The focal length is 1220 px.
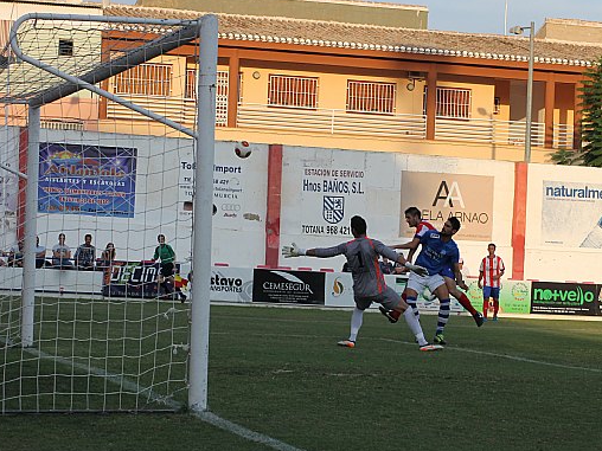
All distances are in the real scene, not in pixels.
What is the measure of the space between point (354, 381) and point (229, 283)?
19.5m

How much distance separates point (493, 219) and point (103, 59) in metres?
24.9

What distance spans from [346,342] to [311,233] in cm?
1734

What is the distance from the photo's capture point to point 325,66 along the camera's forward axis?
46136 millimetres

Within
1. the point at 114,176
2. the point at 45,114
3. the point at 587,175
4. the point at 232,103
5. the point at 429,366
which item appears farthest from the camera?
the point at 232,103

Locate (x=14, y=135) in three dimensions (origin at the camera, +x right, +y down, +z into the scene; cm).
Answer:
(-458, -144, 1961)

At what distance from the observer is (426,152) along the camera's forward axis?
146 feet

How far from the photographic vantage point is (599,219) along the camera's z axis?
3537 cm

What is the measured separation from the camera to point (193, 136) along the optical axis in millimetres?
9884

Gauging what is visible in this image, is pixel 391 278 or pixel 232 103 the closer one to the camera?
pixel 391 278

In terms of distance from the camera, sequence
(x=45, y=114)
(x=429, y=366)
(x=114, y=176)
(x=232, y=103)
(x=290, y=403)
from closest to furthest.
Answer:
(x=290, y=403), (x=429, y=366), (x=45, y=114), (x=114, y=176), (x=232, y=103)

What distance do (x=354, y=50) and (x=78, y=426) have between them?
37.3 m

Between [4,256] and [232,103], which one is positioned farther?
[232,103]

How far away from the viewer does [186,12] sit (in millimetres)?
46663

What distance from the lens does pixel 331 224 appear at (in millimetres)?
33866

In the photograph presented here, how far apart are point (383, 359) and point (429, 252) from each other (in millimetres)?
3827

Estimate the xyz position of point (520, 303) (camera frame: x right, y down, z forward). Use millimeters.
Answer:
(5948, 2116, 32843)

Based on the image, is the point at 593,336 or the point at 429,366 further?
the point at 593,336

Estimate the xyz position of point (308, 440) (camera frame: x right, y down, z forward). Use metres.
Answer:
(0.05, 1.43, 8.05)

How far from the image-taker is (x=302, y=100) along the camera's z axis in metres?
46.2

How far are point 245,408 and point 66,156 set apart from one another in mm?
18055

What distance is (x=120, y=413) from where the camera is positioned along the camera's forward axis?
9.16 meters

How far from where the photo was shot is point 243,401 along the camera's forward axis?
32.7 ft
